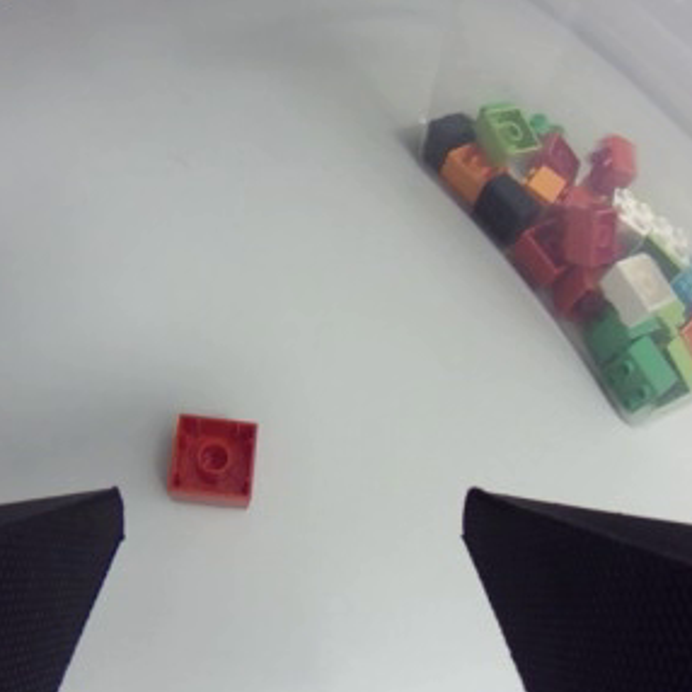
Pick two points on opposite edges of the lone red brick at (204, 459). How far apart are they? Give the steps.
True size ~ 3.4 cm
Edges: (171, 456), (255, 466)
Size in pixels = sqrt((255 - 171)**2 + (466 - 456)**2) = 85 px
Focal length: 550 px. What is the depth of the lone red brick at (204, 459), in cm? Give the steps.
Distance = focal length * true size / size in pixels = 550 * 3.4 / 85 = 22.0 cm
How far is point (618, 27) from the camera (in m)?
0.162
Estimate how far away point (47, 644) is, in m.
0.071
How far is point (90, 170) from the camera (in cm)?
29.8
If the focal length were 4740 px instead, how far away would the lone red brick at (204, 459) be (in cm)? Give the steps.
Distance = focal length * true size / size in pixels = 4740 * 3.4 / 85 = 189.6 cm
